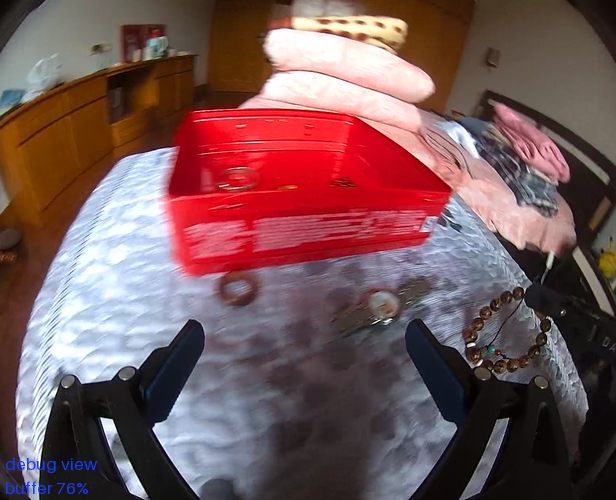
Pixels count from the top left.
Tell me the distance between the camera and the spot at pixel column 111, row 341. 11.8 centimetres.
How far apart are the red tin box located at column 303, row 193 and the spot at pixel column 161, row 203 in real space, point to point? 17.1 centimetres.
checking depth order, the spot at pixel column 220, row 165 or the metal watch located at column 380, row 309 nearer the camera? The metal watch located at column 380, row 309.
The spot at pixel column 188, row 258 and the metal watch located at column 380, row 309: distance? 14.1 centimetres.
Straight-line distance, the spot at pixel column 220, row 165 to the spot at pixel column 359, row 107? 73.8 centimetres.
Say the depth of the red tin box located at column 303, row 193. 15.0 centimetres.
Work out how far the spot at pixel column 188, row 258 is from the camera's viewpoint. 15.7 centimetres.
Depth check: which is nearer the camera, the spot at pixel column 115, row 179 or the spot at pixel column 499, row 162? The spot at pixel column 115, row 179.
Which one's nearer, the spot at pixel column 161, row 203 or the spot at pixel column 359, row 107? The spot at pixel column 161, row 203.
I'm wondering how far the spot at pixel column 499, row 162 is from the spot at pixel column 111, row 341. 138.1 centimetres.
